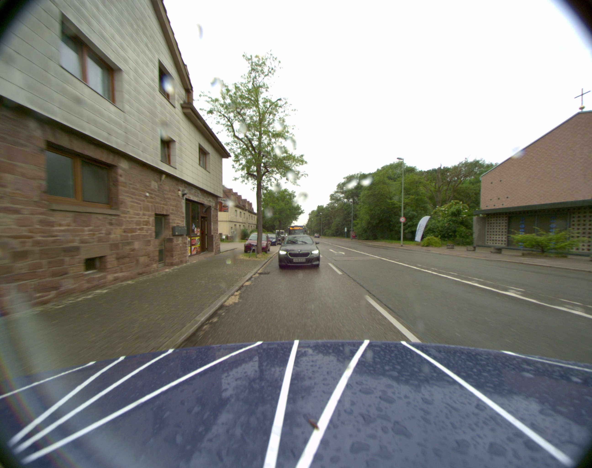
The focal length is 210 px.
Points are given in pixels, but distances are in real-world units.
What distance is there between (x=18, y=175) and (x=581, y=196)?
32.9 metres

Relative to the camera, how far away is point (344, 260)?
1199cm

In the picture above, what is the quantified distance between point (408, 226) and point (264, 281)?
2956cm

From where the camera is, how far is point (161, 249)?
26.4 ft

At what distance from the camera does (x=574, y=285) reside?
20.5 feet

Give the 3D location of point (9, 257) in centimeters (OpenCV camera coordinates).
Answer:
(-487, 36, 352)

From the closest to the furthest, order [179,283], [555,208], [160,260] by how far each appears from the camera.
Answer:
[179,283], [160,260], [555,208]

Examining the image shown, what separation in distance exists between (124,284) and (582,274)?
54.1 ft

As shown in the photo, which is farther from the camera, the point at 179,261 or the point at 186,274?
the point at 179,261

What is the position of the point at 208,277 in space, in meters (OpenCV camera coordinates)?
(-3.13, 1.48, 7.38)

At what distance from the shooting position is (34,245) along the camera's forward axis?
3863 mm

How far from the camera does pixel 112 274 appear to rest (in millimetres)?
5464

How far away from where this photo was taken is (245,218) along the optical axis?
149 feet

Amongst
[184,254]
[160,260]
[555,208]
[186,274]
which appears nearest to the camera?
[186,274]

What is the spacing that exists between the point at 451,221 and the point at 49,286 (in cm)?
3152

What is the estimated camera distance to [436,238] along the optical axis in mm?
22839

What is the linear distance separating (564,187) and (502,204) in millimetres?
5653

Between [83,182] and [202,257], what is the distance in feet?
21.6

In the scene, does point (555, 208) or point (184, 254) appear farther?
point (555, 208)

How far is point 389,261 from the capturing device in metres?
10.9

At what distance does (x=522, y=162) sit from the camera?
22.5 meters

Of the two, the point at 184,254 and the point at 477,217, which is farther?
the point at 477,217

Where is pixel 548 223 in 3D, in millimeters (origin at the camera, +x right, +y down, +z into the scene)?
(21179, -1100, 17489)
